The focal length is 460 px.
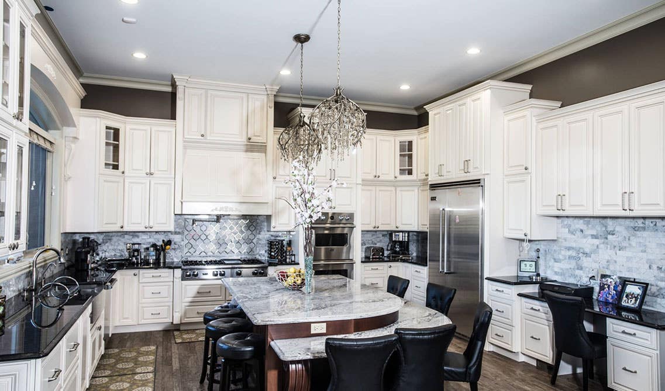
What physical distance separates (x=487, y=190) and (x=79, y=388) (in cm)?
443

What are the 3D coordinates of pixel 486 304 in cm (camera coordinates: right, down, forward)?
(118, 84, 352)

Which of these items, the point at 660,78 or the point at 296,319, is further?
the point at 660,78

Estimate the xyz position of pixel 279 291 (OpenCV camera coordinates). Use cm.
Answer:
(-46, 83, 396)

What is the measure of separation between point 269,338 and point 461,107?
3.97 m

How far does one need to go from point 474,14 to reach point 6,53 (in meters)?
3.57

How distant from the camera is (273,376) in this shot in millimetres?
3078

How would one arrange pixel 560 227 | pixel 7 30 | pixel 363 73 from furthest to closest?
pixel 363 73
pixel 560 227
pixel 7 30

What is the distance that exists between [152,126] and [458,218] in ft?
13.7

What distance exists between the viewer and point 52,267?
4895 millimetres

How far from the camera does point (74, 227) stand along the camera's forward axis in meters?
5.59

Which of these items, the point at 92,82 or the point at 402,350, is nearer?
the point at 402,350

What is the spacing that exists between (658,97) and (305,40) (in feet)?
10.6

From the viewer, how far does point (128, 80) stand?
6293mm

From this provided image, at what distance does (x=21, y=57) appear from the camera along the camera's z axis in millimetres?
2930

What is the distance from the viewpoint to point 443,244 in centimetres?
599

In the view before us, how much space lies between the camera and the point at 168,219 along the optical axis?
6172 mm

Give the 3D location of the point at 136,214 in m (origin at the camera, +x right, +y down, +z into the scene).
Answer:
(-2.59, 0.25, 6.05)

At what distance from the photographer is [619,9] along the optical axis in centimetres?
402

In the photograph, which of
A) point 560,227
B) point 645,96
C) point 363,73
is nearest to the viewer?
point 645,96

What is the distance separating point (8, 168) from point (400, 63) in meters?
4.18

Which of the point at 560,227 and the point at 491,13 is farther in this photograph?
the point at 560,227

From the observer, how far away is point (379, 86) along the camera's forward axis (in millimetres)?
6512
